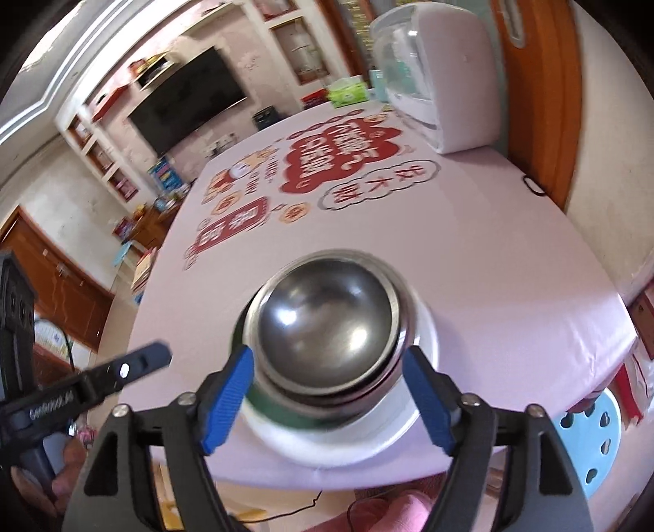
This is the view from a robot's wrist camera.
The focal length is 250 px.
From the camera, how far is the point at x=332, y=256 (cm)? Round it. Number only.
21
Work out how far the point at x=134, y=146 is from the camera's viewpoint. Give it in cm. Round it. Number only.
170
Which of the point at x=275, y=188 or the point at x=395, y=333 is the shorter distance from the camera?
point at x=395, y=333
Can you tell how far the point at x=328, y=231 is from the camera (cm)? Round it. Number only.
38
